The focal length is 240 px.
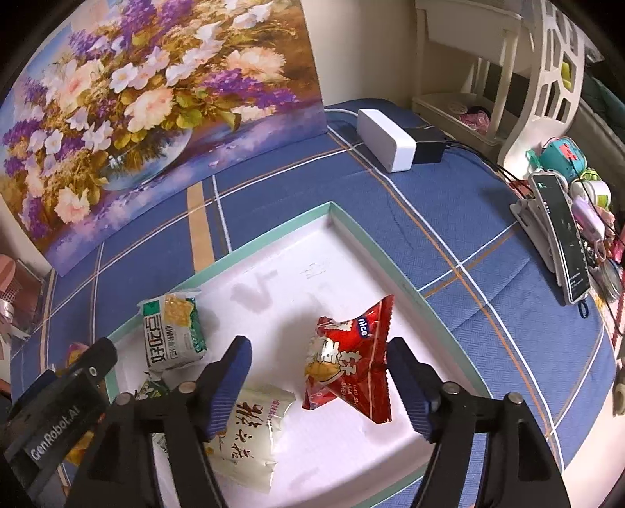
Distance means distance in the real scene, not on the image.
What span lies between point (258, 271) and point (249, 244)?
30mm

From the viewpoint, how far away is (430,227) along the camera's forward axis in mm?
235

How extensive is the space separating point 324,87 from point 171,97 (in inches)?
11.80

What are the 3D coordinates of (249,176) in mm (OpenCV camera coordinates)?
(-94, -137, 306)

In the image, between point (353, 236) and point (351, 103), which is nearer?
point (353, 236)

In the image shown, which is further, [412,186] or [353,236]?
[412,186]

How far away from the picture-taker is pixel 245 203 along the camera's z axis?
28.0 cm

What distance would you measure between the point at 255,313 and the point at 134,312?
0.164 meters

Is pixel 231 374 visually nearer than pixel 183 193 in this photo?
Yes

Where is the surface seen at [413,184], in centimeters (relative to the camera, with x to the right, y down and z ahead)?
(12.1, -11.4, 26.8)

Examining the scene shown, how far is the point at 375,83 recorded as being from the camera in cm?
38.2

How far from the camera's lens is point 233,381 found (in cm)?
8.5

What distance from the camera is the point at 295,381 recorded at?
0.176 metres

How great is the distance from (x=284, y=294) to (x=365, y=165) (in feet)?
0.673

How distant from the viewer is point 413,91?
1.313ft

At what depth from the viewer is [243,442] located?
5.41 inches

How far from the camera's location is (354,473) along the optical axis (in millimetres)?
135
